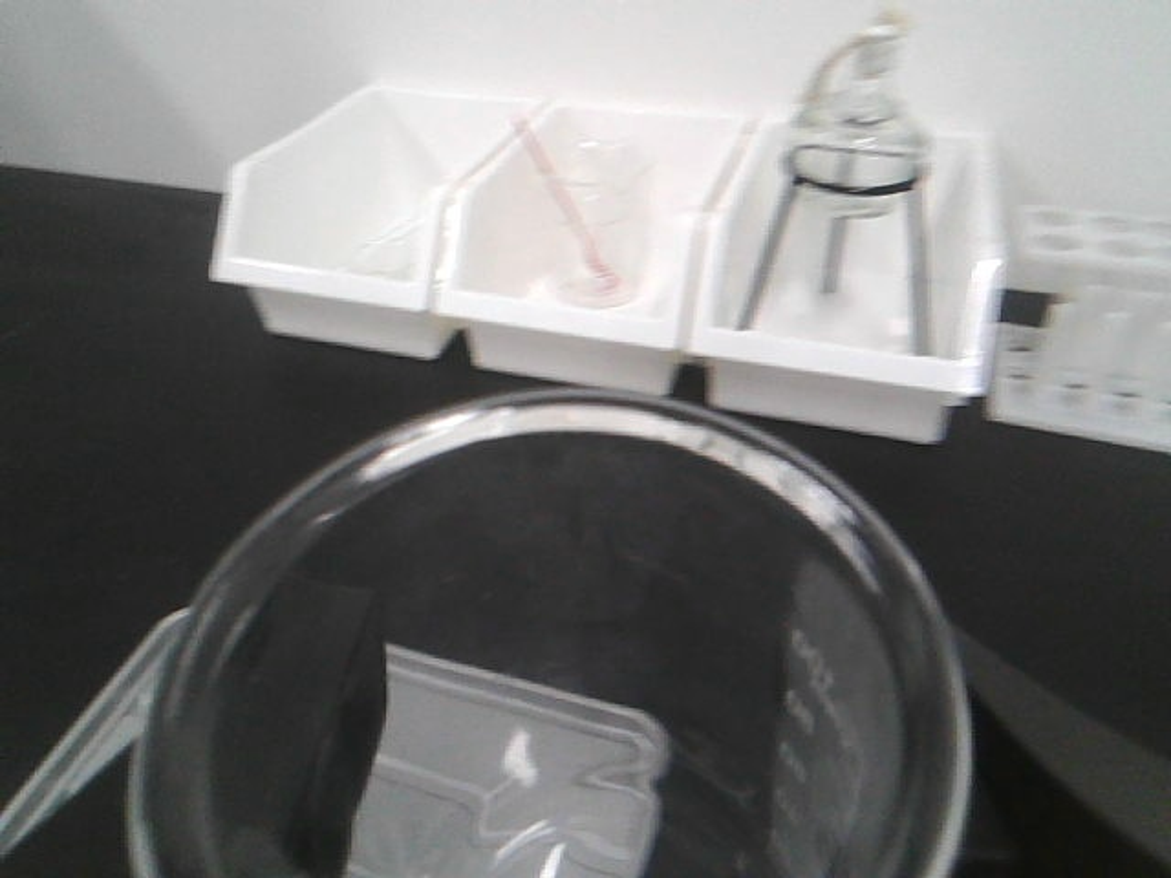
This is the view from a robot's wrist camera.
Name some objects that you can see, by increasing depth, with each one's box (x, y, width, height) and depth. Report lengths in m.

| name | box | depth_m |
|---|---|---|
| white storage bin | [688, 121, 315, 322] | 0.490 |
| white storage bin | [986, 282, 185, 170] | 0.538 |
| white storage bin | [437, 106, 313, 287] | 0.643 |
| white storage bin | [212, 86, 320, 273] | 0.690 |

